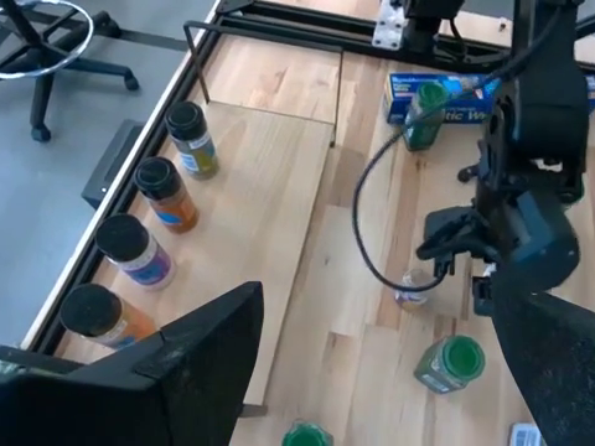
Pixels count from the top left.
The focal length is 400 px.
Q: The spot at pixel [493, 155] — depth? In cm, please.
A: Its depth is about 33.8cm.
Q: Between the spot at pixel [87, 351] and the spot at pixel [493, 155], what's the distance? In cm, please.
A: It's about 50.5cm.
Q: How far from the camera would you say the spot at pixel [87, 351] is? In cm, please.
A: Maybe 50.6cm.
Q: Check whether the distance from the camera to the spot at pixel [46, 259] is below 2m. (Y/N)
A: Y
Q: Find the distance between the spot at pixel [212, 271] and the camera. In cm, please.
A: Close to 50.1cm.
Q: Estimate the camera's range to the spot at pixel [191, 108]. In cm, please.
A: 48.4cm from the camera.
